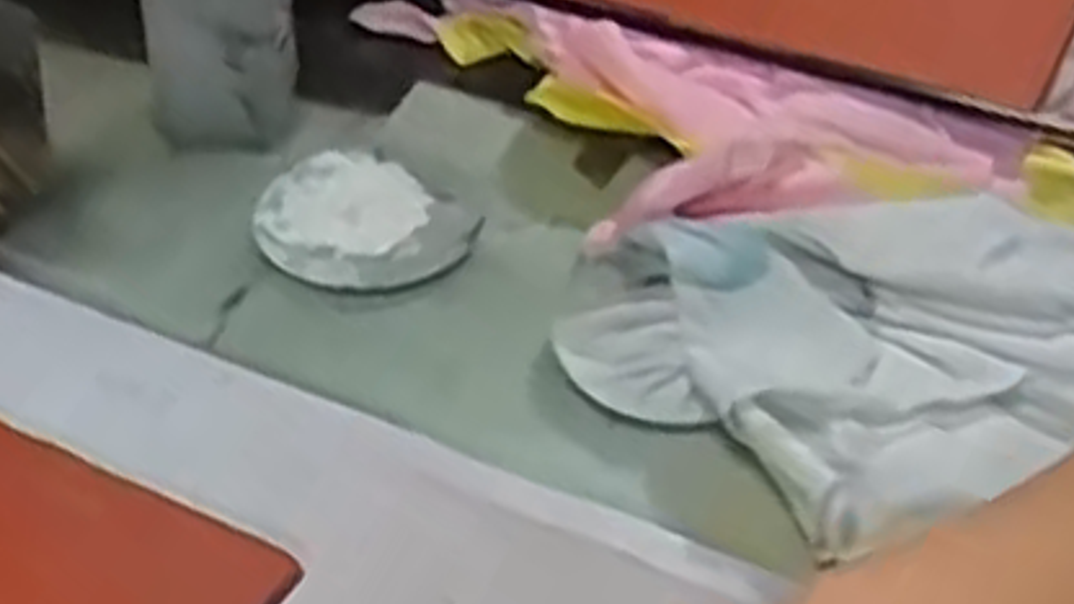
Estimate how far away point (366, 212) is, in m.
0.59
